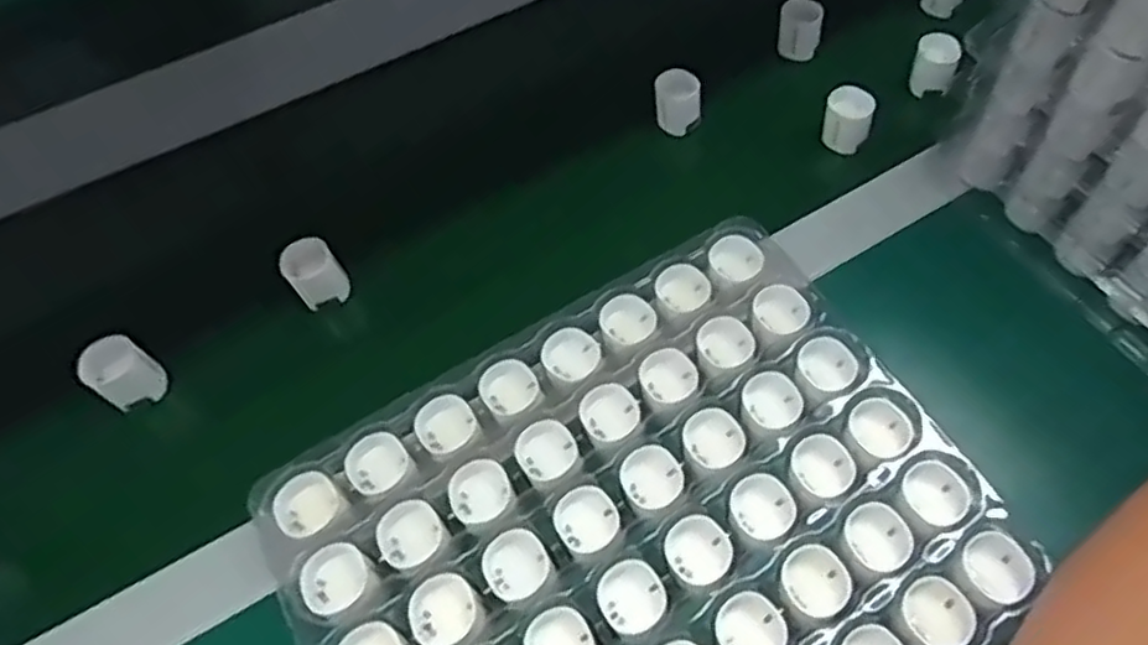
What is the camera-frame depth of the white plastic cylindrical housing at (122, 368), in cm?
45.5
